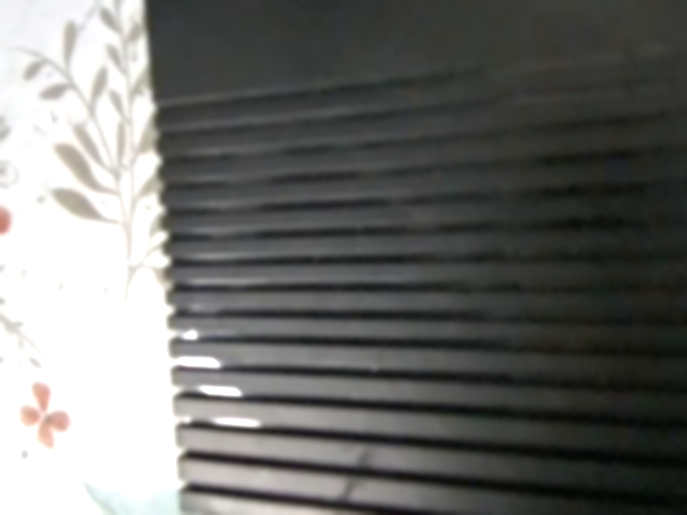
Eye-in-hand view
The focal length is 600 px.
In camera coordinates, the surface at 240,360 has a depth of 3.0in.
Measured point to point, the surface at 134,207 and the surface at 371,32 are 2.5in apart.
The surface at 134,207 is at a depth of 4.5in.
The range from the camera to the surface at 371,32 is 2.8in.
